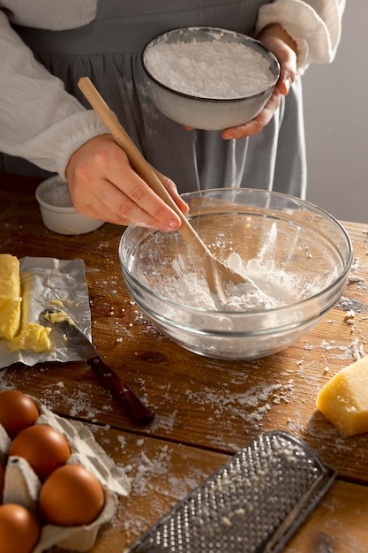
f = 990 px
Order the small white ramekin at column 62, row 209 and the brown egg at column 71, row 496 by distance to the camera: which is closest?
The brown egg
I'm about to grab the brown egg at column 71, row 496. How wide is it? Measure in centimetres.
4.6 centimetres
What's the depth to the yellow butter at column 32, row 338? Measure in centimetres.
94.1 centimetres
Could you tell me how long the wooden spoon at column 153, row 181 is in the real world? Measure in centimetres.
25.7 centimetres
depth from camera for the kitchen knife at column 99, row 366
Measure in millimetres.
919 millimetres
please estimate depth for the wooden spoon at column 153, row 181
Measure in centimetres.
95.1 centimetres
